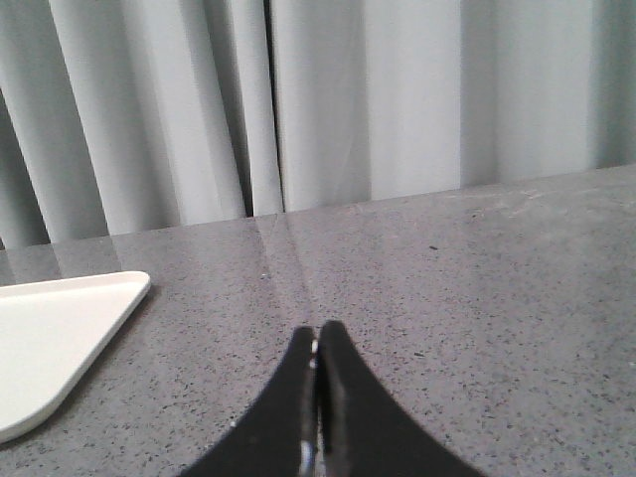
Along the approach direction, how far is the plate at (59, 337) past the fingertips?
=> About 238 millimeters along the axis.
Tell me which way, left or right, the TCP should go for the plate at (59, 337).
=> Looks like left.
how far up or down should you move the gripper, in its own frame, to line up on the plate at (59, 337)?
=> It's 150 millimeters down in the gripper's frame.
